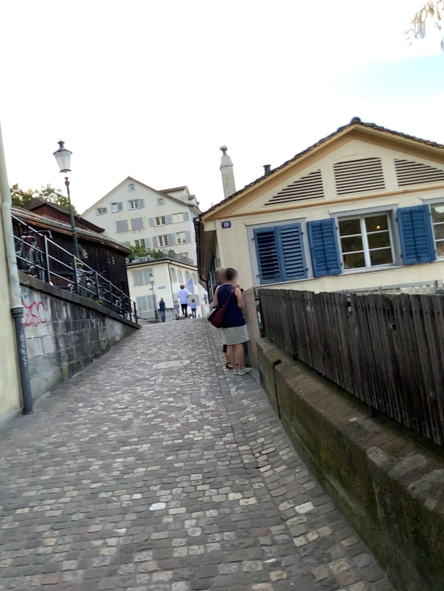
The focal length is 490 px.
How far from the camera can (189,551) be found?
2627 millimetres

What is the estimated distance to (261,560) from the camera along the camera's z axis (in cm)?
249

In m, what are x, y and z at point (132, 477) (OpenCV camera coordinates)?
(-0.68, 1.43, 3.71)

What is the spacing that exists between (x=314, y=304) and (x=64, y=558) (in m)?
2.12

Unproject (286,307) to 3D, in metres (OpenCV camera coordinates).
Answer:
(0.56, 0.15, 4.18)

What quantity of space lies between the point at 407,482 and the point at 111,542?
177 centimetres

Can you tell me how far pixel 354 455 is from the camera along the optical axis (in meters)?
2.45

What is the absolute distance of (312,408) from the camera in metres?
3.10

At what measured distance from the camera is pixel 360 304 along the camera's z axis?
244 cm

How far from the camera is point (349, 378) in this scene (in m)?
2.86

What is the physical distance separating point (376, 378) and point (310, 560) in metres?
0.97

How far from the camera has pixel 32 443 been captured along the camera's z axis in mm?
4816

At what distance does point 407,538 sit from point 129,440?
10.4 feet

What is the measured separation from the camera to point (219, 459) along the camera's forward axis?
3910mm

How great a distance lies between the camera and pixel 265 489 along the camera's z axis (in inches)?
128

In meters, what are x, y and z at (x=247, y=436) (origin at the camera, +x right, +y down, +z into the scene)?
(0.24, 1.32, 4.38)
